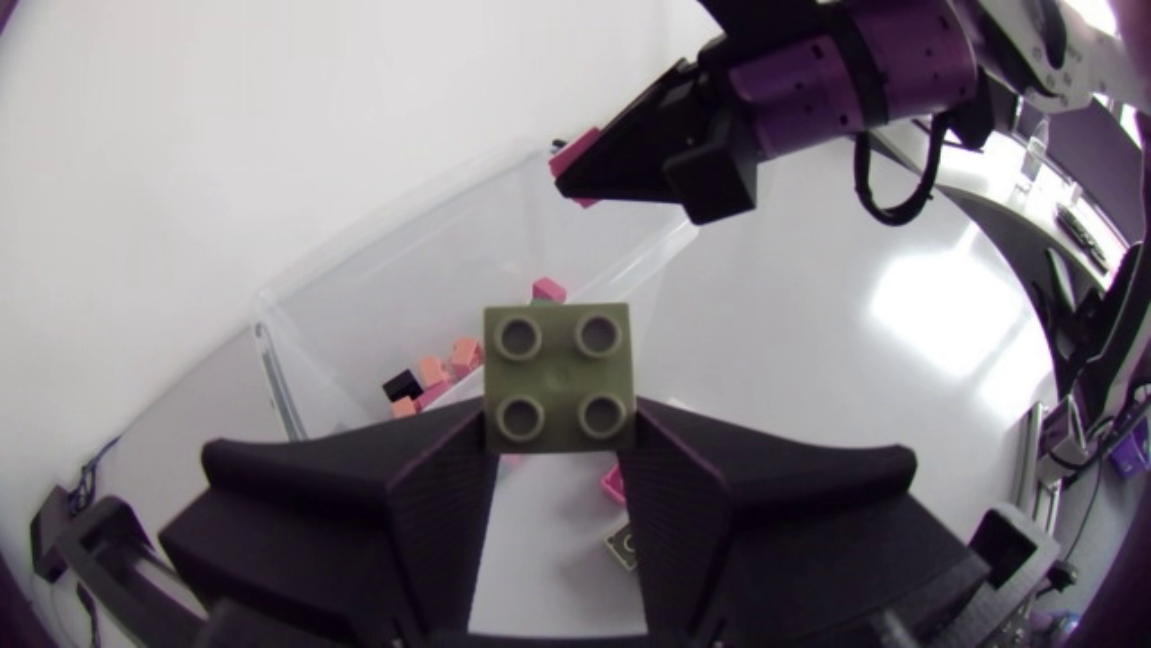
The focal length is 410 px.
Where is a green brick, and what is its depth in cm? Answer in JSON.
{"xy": [560, 377], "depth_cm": 7.8}
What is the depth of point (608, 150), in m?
0.162
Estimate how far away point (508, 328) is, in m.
0.080
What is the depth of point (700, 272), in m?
0.461
